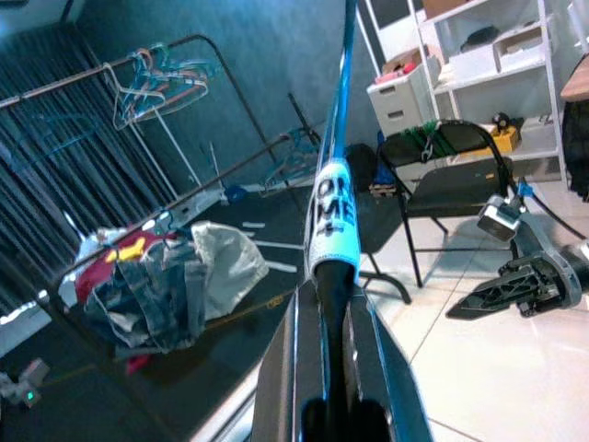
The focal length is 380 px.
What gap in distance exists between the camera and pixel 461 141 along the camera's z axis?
1224 mm

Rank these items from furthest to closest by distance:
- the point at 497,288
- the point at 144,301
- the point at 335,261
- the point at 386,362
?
1. the point at 144,301
2. the point at 497,288
3. the point at 335,261
4. the point at 386,362

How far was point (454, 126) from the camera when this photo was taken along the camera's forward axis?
1193 millimetres

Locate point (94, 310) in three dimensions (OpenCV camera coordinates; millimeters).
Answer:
(-518, 233, 944)

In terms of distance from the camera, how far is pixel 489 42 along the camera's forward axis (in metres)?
1.68

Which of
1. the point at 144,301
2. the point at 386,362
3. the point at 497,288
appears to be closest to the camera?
the point at 386,362

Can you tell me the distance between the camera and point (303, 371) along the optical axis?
0.07 meters

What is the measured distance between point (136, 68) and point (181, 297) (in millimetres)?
829

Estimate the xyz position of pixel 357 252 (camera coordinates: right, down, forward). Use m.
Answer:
(0.018, 0.010, 0.111)

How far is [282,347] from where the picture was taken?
0.266 feet

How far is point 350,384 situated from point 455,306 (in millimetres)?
383

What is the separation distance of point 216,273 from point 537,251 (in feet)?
2.76

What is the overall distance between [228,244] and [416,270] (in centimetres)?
90.1

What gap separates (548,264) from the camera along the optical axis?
1.325 ft

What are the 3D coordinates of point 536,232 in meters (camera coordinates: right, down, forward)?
(0.289, 0.015, 0.444)

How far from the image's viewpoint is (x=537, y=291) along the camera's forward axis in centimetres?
39.8

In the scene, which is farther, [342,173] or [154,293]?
[154,293]

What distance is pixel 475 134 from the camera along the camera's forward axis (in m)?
1.18

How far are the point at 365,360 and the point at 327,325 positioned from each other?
0.01 meters

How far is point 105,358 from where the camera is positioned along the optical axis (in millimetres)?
931

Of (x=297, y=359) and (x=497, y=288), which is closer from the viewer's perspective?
(x=297, y=359)

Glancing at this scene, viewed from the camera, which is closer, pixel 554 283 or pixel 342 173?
pixel 342 173

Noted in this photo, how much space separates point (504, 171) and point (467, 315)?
101.9 cm
